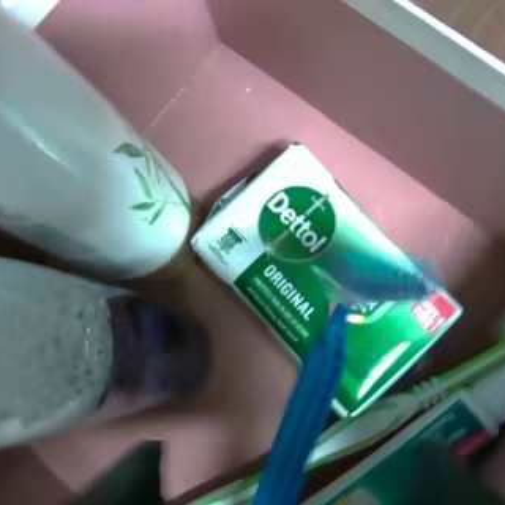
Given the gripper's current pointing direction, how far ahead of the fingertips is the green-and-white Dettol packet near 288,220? about 0.105 m
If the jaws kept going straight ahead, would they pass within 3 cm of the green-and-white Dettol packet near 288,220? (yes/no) yes
